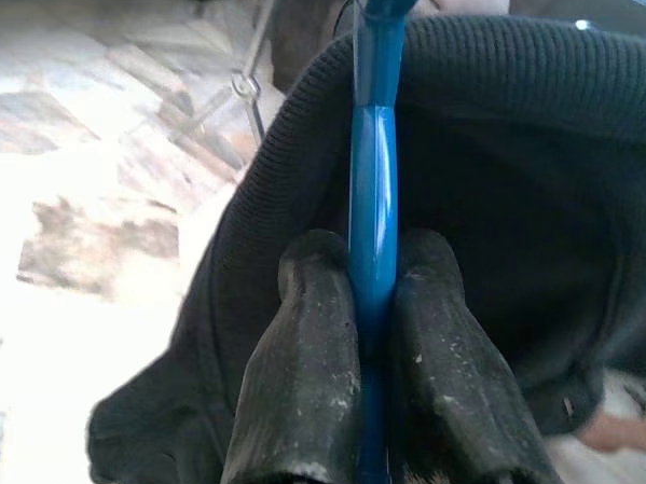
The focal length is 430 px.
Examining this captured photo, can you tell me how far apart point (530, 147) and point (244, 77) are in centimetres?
96.1

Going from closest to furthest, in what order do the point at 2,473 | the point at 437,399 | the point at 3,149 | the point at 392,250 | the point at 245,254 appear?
the point at 437,399 < the point at 392,250 < the point at 245,254 < the point at 2,473 < the point at 3,149

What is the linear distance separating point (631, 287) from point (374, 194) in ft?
0.23

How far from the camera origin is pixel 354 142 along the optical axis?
0.08m

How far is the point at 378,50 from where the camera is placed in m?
0.08

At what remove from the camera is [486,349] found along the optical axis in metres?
0.06

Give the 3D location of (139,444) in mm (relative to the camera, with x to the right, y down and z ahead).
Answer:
(-80, 89, 189)

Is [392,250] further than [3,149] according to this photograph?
No

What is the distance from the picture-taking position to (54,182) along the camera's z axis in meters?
1.00

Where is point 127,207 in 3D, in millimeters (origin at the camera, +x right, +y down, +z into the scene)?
(-459, -81, 1016)

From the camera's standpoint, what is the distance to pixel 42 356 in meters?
0.76

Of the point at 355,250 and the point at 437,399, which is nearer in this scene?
the point at 437,399

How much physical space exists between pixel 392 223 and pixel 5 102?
4.466 ft

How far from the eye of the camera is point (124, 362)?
2.624 feet

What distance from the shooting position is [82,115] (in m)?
1.16

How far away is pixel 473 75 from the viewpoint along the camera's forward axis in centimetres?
8.7

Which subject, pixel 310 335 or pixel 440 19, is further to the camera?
pixel 440 19

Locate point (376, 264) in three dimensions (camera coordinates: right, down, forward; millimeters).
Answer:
(10, 4, 77)

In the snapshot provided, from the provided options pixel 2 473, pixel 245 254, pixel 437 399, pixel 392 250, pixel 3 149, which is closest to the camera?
pixel 437 399

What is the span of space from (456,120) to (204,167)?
1.16 metres

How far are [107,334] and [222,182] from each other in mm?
507

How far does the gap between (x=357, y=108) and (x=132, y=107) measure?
1.35 metres

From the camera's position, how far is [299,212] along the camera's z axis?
10.8 centimetres
